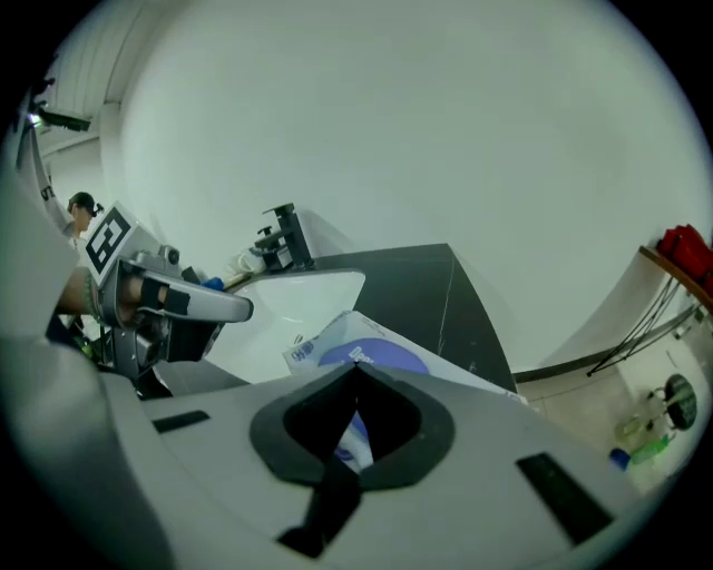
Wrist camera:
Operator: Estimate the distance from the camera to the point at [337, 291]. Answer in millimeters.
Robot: The depth is 417 millimeters.
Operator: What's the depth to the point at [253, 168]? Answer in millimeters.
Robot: Somewhere near 401 millimeters.
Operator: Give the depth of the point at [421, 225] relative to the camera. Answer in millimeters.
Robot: It's roughly 392 millimeters from the lens.
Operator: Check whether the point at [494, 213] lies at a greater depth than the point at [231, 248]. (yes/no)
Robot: no
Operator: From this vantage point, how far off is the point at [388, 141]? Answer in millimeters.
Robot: It's roughly 310 millimeters from the lens.
